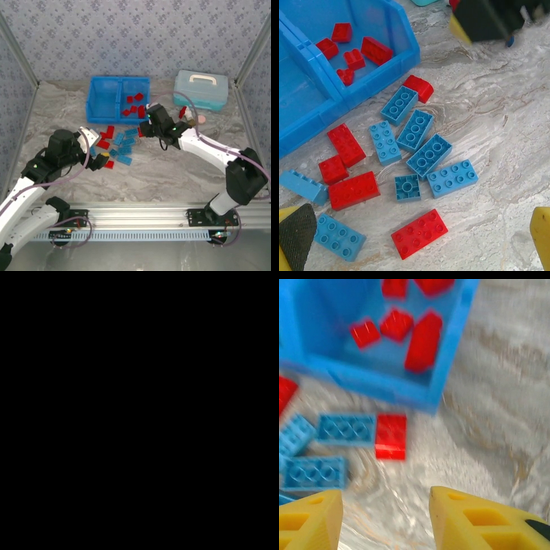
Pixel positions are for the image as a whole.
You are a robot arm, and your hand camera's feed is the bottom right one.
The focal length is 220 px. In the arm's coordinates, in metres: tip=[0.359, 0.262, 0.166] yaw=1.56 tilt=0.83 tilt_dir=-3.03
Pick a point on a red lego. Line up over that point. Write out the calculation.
Red lego: pixel (390, 436)
Where the gripper would land: (404, 501)
Offset right in the image ≈ -0.010 m
Offset up in the image ≈ 0.062 m
Image right, in the arm's axes = (cos(yaw), sin(yaw)) = (cos(1.56), sin(1.56)) = (0.011, 1.000)
Image up, in the arm's axes = (-sin(yaw), cos(yaw)) = (-1.000, 0.011)
Move = offset right × image right + offset up × image up = -0.010 × (0.011, 1.000) + 0.062 × (-1.000, 0.011) = (-0.062, -0.009) m
Goal = tip + move = (0.359, 0.262) + (-0.062, -0.009) = (0.297, 0.253) m
Length of the move = √((-0.062)² + (-0.009)²) = 0.063 m
Lined up before the move (within 0.02 m)? 0.063 ≥ 0.02, so no
